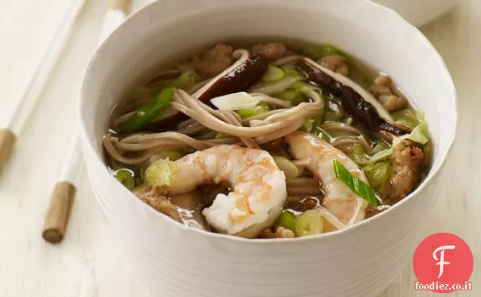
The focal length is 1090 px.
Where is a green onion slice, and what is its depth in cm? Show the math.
Position in the image: (355, 184)
Opposite edges: (333, 162), (377, 203)
Apparent size = √((377 - 333)² + (203 - 162)²) = 60 px
Real size ≈ 2.1 cm
Distance = focal length × real size / apparent size = 1090 × 2.1 / 60 = 38.1 cm
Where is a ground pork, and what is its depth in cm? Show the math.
Position in the image: (404, 171)
Opposite edges: (393, 203), (412, 143)
Apparent size = √((412 - 393)² + (203 - 143)²) = 63 px
Real size ≈ 2.4 cm
Distance = focal length × real size / apparent size = 1090 × 2.4 / 63 = 41.5 cm
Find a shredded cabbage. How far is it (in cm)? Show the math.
Position in the image: (412, 136)
Opposite edges: (369, 162), (427, 126)
Apparent size = √((427 - 369)² + (162 - 126)²) = 68 px
Real size ≈ 2.6 cm
Distance = focal length × real size / apparent size = 1090 × 2.6 / 68 = 41.7 cm
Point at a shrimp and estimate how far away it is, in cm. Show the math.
Position in the image: (243, 181)
Opposite edges: (177, 160), (281, 210)
Apparent size = √((281 - 177)² + (210 - 160)²) = 115 px
Real size ≈ 4.1 cm
Distance = focal length × real size / apparent size = 1090 × 4.1 / 115 = 38.9 cm
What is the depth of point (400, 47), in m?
0.429
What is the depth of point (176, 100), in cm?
43.2
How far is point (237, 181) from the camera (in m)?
0.390
